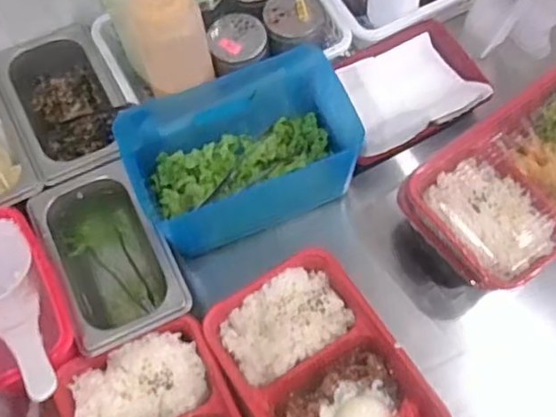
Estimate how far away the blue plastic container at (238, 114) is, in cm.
63.7
